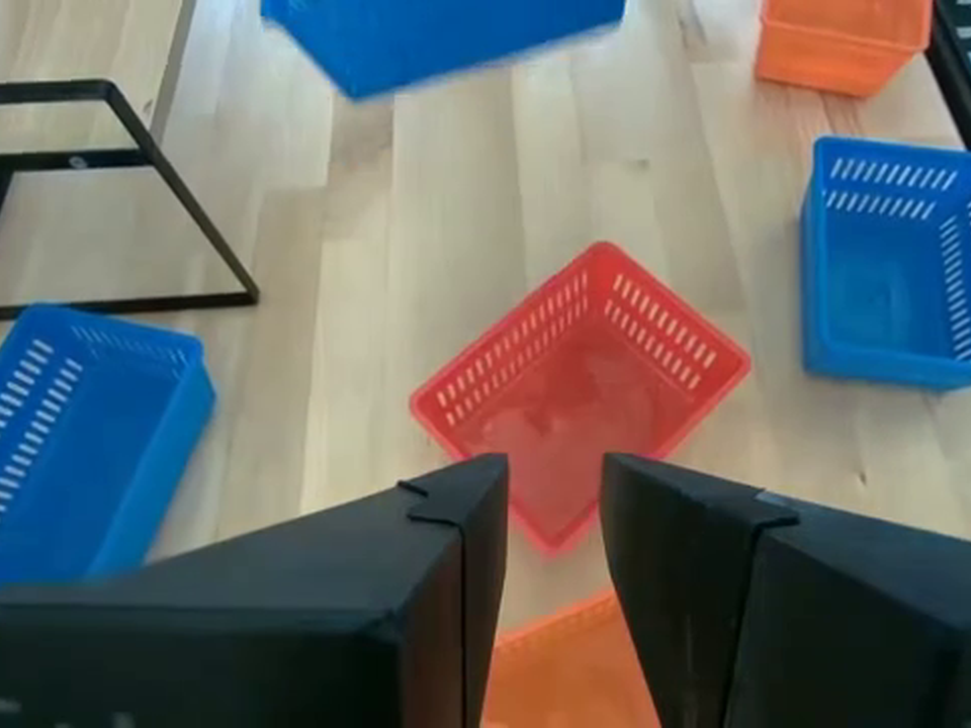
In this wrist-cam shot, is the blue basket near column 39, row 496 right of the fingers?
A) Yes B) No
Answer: B
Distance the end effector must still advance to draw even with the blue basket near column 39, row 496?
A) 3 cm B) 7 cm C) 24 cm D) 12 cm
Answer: C
